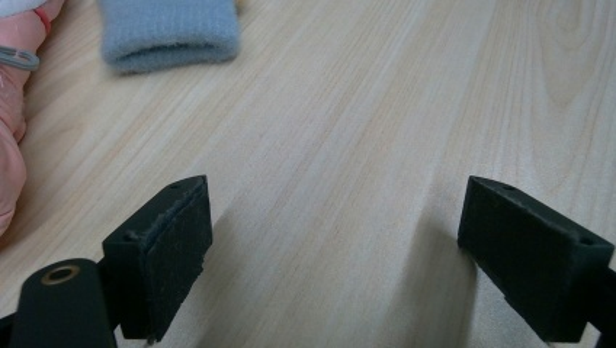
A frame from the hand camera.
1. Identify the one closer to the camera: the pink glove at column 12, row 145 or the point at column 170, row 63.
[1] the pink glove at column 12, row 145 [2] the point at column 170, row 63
[1]
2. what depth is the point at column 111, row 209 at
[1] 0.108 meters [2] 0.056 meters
[1]
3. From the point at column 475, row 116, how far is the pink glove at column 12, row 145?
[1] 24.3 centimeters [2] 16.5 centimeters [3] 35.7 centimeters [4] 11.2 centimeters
[2]
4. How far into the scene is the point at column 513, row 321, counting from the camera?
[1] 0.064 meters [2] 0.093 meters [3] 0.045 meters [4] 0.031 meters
[2]
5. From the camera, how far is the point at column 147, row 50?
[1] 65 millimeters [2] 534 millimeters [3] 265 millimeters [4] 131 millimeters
[4]
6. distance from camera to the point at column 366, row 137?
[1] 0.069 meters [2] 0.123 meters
[2]
